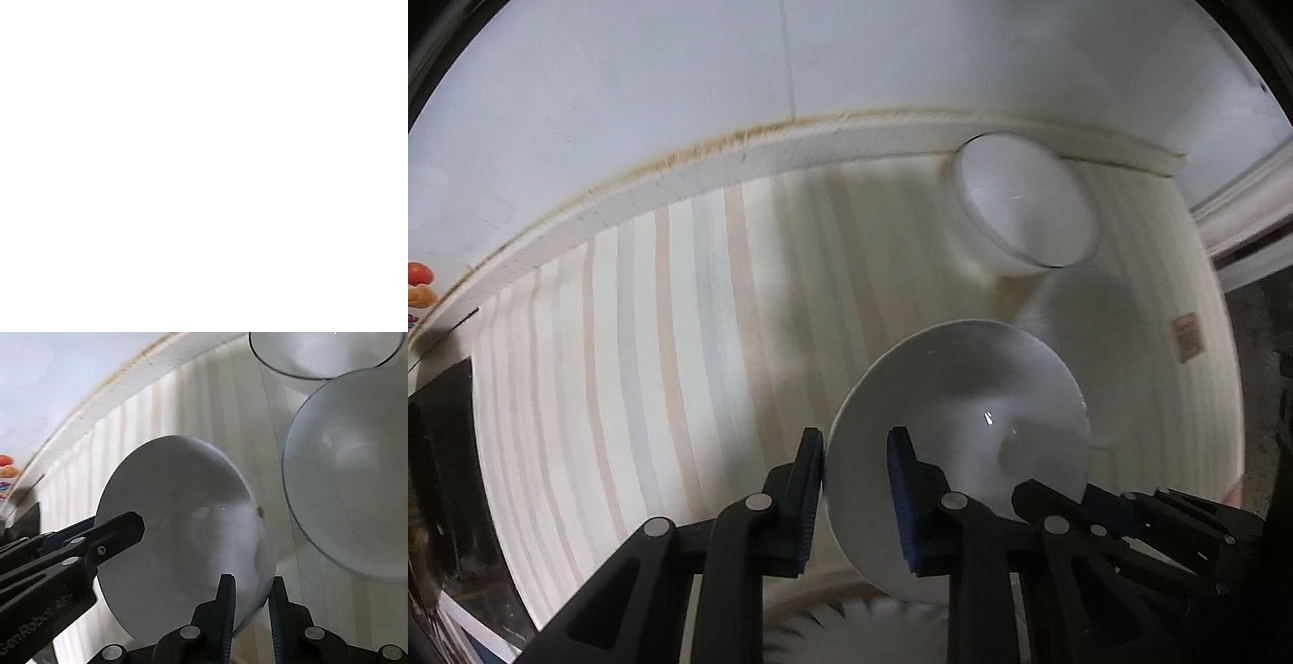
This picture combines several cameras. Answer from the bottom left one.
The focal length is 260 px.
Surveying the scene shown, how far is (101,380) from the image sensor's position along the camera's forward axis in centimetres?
30.8

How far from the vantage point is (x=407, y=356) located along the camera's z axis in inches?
5.65

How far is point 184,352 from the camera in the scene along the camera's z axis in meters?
0.27

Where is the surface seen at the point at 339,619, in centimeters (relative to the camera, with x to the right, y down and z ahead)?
(9.6, 8.9, 15.3)

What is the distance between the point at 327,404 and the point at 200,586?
0.14 m

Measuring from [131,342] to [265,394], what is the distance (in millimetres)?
174

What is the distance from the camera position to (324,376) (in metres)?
0.19

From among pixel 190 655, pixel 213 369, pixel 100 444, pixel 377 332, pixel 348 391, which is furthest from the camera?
pixel 100 444

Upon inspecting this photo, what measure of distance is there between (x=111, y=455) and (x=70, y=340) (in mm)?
166

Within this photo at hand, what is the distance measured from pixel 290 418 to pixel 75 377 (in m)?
0.28

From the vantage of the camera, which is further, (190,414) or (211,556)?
(190,414)

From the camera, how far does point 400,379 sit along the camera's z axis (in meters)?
0.10

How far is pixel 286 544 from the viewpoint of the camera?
0.19m

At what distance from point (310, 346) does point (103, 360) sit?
0.787ft

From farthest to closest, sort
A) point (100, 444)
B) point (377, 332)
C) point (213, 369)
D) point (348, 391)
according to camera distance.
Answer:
point (100, 444), point (213, 369), point (377, 332), point (348, 391)

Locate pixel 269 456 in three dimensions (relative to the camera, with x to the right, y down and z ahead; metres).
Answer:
(0.054, -0.034, 0.205)

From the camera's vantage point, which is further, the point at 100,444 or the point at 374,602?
the point at 100,444

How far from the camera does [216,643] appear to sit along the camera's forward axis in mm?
72

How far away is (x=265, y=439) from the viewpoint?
20.9 centimetres

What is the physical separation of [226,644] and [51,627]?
72 mm

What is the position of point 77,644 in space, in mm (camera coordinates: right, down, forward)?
(-229, 237, 348)

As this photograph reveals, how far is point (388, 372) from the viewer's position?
106 mm

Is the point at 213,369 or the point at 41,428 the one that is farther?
the point at 41,428
